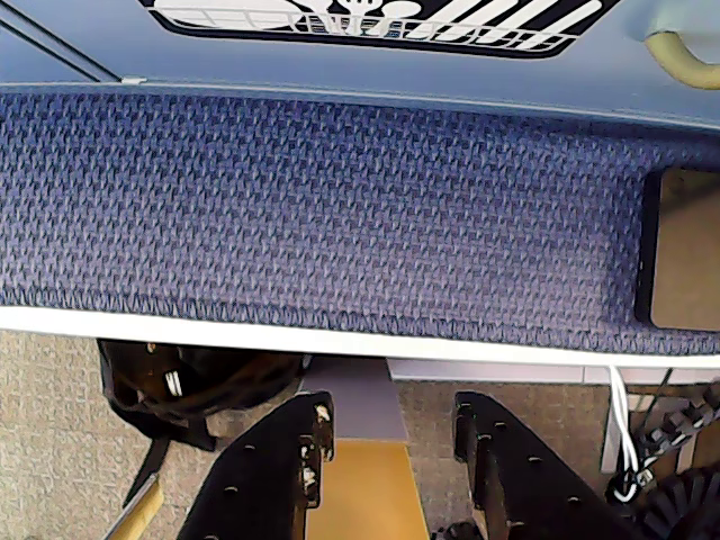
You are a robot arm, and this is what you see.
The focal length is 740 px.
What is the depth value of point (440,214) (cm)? The camera is 27.5 centimeters from point (440,214).
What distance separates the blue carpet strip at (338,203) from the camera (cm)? About 27.3 centimeters.
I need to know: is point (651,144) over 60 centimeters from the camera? no
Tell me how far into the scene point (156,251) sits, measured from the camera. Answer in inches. Roughly 10.7 inches.
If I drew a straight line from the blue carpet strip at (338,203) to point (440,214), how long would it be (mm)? 38 millimeters or so.
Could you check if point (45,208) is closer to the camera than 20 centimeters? no
